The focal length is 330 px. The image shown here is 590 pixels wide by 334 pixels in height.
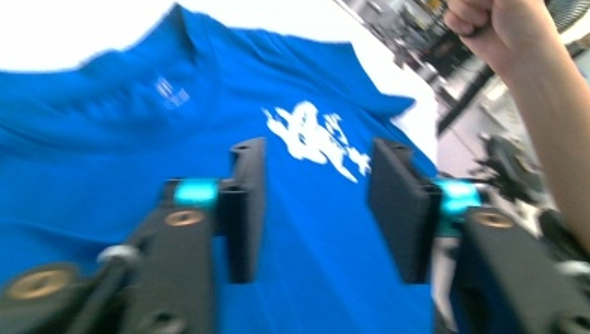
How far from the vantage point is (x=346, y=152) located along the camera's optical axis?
0.848ft

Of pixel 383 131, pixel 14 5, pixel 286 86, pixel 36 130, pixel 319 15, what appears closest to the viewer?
pixel 36 130

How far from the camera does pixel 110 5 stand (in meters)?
0.209

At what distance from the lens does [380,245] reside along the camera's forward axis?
21.6 cm

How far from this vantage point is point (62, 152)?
135 millimetres

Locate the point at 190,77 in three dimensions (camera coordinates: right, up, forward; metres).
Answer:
(-0.067, 0.057, 0.206)

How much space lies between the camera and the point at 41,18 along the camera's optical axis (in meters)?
0.173

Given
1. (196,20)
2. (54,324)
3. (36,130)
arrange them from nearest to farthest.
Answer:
(54,324)
(36,130)
(196,20)

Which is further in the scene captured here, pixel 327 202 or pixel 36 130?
pixel 327 202

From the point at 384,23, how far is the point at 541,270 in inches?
133.28

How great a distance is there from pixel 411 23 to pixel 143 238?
3.586 m

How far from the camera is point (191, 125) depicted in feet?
0.605

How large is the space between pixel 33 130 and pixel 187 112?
0.247 ft

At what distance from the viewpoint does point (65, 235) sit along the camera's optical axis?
0.390ft

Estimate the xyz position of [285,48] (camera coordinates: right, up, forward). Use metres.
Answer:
(-0.009, 0.105, 0.289)

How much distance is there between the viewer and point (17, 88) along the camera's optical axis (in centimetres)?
13.4

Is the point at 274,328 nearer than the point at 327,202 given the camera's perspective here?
Yes

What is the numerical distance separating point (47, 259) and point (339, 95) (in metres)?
0.250

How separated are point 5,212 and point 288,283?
0.384 ft

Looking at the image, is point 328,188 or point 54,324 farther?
point 328,188

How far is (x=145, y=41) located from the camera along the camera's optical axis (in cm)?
20.1

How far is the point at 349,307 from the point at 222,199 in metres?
0.122

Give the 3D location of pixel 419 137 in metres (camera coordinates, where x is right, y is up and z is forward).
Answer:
(0.135, 0.032, 0.358)
